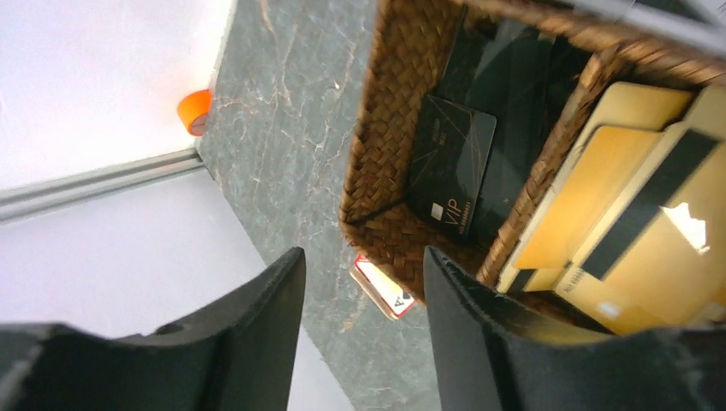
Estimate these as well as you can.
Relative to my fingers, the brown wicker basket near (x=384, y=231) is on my right.
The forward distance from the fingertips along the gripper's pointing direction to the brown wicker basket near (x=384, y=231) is 6.6 cm.
